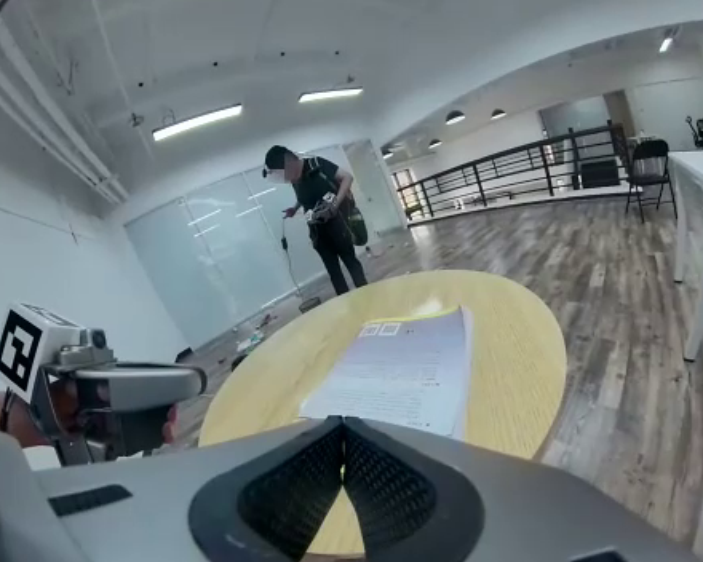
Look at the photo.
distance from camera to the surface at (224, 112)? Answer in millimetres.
2605

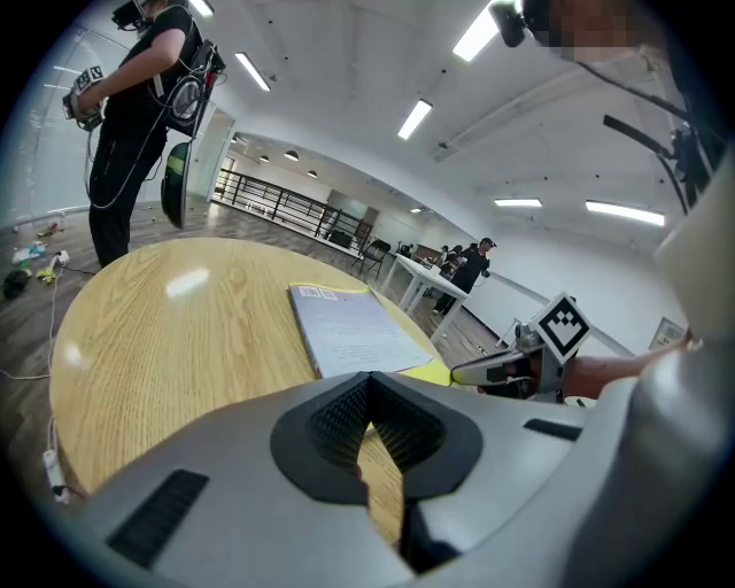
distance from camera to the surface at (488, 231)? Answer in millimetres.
4669

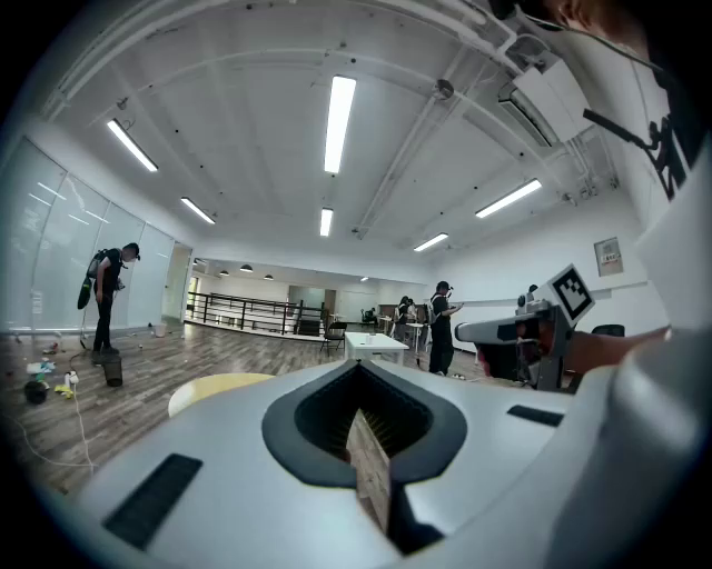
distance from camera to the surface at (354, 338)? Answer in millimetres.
2041

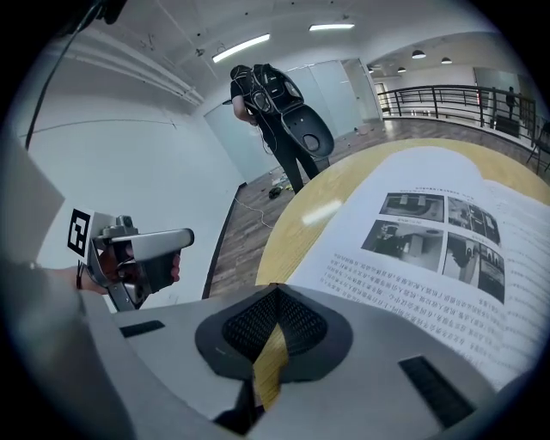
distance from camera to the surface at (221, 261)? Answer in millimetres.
1544

